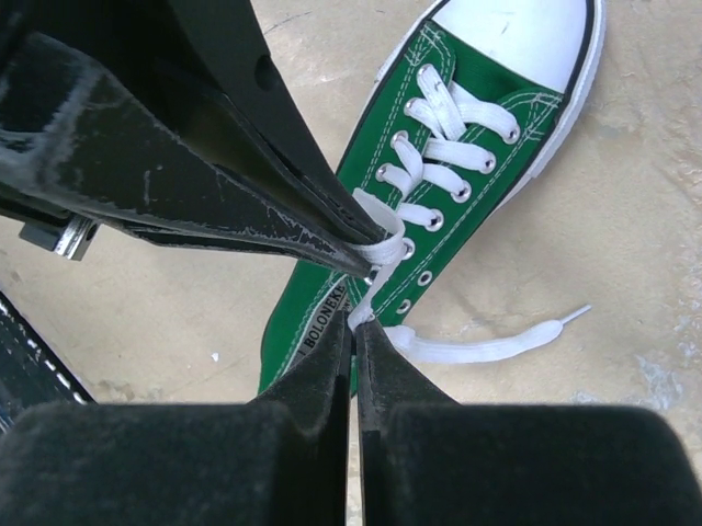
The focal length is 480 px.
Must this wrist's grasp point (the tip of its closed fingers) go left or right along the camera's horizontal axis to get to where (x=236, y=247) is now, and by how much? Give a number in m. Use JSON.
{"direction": "left", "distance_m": 0.041}

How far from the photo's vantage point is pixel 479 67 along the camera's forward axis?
0.715 ft

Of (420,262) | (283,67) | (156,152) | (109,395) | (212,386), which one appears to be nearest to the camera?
(156,152)

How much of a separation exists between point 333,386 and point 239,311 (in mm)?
223

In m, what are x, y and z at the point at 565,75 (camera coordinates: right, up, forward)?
(0.103, 0.090, 0.227)

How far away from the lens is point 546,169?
0.812ft

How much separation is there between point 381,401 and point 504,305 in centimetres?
19.9

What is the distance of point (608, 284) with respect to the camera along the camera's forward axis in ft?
0.807

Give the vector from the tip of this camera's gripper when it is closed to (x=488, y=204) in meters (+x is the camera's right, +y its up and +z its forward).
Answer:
(0.062, 0.044, 0.066)

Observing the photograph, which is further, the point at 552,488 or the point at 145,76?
the point at 145,76

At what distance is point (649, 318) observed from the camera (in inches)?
9.55

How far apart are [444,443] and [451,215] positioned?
0.185 metres

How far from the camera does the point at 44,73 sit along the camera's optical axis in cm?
6.9

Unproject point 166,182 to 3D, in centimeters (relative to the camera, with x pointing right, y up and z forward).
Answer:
(-3.7, 1.6, 9.6)

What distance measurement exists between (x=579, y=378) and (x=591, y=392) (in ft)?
0.033

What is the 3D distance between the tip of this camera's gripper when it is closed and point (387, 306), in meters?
0.066

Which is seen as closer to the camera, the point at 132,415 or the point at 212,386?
the point at 132,415

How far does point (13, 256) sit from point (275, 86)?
31.5cm

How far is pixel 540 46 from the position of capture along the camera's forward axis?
9.03 inches

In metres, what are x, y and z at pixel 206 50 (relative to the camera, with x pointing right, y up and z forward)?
(-0.028, 0.042, 0.094)

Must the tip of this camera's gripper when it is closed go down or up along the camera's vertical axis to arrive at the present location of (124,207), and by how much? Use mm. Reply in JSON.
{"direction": "up", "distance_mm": 28}

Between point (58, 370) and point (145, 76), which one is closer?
point (145, 76)

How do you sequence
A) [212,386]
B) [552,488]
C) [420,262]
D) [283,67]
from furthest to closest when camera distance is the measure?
[212,386] → [283,67] → [420,262] → [552,488]

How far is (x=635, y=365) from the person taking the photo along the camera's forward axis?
247mm

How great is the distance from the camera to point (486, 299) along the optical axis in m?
0.262

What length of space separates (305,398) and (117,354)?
11.45 inches

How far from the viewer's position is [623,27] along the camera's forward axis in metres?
0.232
